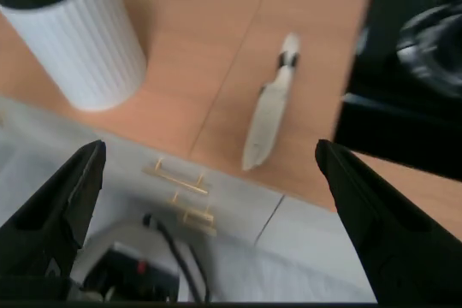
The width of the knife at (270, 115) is 42 millimetres.
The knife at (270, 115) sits 427 millimetres from the camera.
